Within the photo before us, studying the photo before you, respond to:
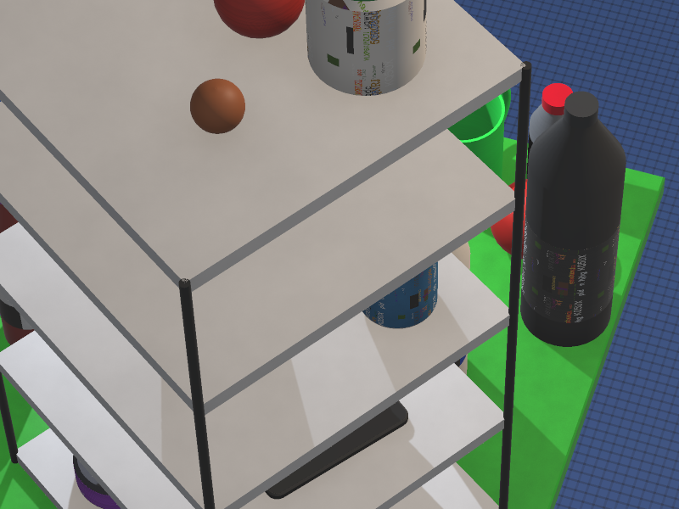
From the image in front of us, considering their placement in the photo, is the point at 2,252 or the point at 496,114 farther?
the point at 496,114

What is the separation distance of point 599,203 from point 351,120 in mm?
532

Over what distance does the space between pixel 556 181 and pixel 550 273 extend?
130 mm

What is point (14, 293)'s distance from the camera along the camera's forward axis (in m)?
2.285

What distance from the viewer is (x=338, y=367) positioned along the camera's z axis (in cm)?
223.4

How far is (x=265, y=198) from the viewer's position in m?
1.944

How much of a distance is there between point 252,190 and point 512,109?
187.6 cm

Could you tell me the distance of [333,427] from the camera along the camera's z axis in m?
2.199

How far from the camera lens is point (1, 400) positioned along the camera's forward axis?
2.487 m

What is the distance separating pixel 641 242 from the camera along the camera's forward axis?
2.713m

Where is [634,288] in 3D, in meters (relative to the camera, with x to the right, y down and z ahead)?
(0.388, 0.045, 3.607)

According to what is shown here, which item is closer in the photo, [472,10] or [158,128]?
[158,128]

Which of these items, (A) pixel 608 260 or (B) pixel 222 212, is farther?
(A) pixel 608 260

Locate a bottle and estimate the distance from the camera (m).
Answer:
(572,226), 2.486 m

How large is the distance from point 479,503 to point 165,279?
538mm

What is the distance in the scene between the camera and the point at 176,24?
6.707 ft

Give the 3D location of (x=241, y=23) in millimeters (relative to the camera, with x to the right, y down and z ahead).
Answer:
(-71, -168, 1999)

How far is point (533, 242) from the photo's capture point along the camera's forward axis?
2.538m
